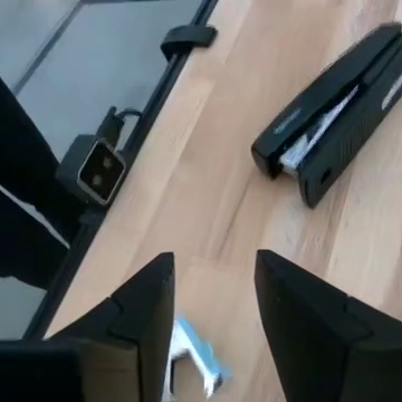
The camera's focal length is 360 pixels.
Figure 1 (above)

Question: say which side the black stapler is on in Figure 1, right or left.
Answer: right

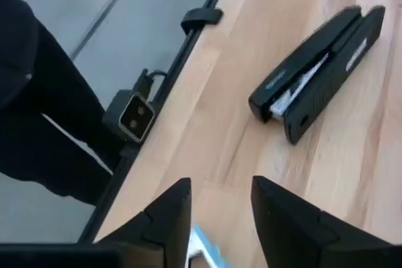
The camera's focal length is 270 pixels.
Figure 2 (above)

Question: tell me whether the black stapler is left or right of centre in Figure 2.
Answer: right

